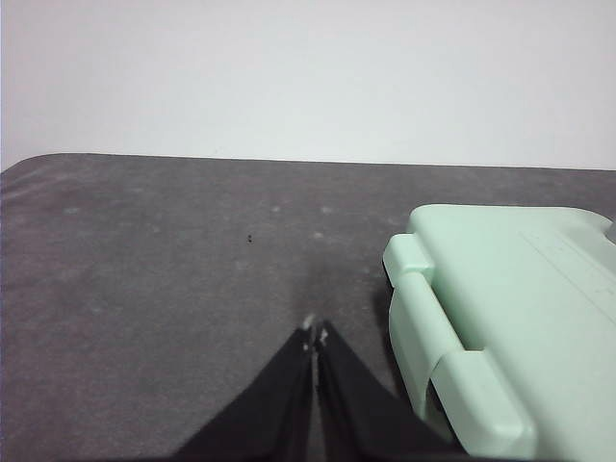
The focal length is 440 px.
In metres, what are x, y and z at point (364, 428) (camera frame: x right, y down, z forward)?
(0.008, 0.032, 0.071)

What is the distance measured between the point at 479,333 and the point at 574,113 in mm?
657

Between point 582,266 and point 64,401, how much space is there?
1.100ft

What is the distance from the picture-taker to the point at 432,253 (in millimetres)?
296

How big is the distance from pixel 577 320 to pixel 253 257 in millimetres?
288

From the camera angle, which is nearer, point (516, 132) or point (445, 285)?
point (445, 285)

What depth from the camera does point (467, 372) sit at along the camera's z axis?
205mm

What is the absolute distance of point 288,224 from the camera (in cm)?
50.9

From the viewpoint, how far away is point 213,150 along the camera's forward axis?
0.701m

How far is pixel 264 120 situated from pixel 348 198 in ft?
0.672

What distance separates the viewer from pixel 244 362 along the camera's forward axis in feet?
1.016

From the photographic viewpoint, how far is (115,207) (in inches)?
20.57

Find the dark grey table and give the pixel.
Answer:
(174, 279)

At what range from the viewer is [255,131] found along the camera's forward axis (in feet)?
2.275

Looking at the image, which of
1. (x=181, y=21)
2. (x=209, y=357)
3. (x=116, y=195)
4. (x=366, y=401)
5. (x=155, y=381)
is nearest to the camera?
(x=366, y=401)

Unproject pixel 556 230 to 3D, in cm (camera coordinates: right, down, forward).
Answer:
(17.8, -0.1, 32.5)

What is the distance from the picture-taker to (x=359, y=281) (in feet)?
1.346

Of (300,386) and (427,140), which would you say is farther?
(427,140)
